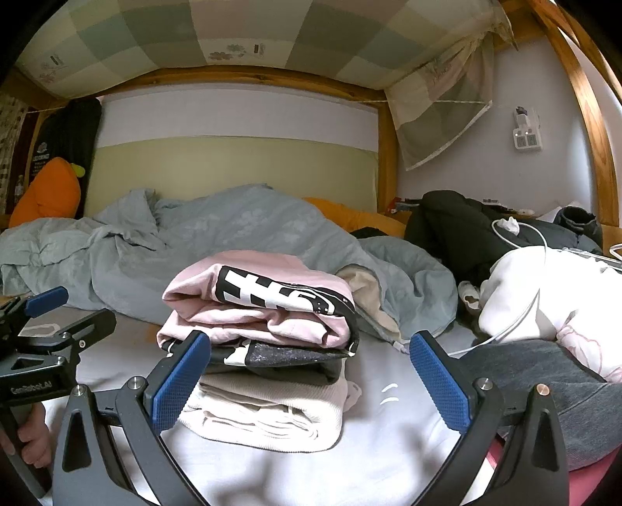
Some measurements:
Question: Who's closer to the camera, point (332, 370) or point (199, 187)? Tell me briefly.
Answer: Point (332, 370) is nearer.

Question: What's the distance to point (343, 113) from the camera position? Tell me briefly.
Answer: Looks like 99 cm.

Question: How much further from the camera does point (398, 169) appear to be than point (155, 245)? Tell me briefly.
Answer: Point (398, 169) is farther by 50 cm.

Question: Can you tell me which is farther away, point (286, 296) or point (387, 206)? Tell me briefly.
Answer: I'd go with point (387, 206).

